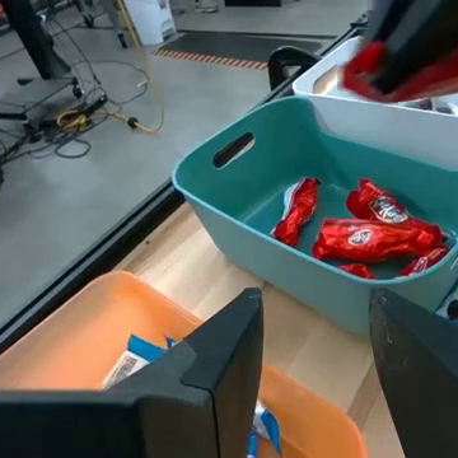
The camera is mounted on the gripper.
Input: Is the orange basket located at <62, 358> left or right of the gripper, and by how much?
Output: 5.4 inches to the left.
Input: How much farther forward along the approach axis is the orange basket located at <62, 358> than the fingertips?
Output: 4.1 inches.
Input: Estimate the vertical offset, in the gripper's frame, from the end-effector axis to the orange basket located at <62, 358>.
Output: 3.8 inches down.
